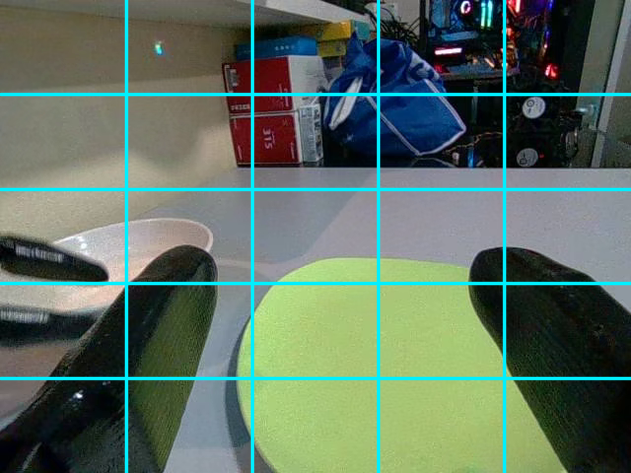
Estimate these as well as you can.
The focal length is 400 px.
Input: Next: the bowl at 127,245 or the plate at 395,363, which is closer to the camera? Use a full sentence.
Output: Between the plate at 395,363 and the bowl at 127,245, the nearer to the camera turns out to be the plate.
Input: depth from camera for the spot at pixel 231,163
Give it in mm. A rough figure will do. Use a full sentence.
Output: The camera sees the spot at pixel 231,163 at a depth of 836 millimeters.
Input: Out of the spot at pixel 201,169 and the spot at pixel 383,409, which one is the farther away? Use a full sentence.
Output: Seen from the camera, of the spot at pixel 201,169 and the spot at pixel 383,409 the further one is the spot at pixel 201,169.
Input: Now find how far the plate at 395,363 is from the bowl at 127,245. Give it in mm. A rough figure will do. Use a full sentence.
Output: The direct distance between the bowl at 127,245 and the plate at 395,363 works out to 267 millimeters.
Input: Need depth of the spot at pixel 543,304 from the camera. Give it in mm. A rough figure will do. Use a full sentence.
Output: The estimated depth of the spot at pixel 543,304 from the camera is 73 millimeters.
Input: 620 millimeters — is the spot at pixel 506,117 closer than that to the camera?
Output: no
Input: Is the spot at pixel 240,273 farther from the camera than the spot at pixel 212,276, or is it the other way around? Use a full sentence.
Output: When the spot at pixel 240,273 and the spot at pixel 212,276 are compared by camera distance, the farther is the spot at pixel 240,273.
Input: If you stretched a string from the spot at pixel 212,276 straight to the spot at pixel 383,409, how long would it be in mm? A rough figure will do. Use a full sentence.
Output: The real-world distance between the spot at pixel 212,276 and the spot at pixel 383,409 is approximately 153 millimeters.
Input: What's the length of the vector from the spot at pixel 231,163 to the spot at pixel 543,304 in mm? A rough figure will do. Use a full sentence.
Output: The spot at pixel 543,304 lies at a distance from the spot at pixel 231,163 of about 807 millimeters.
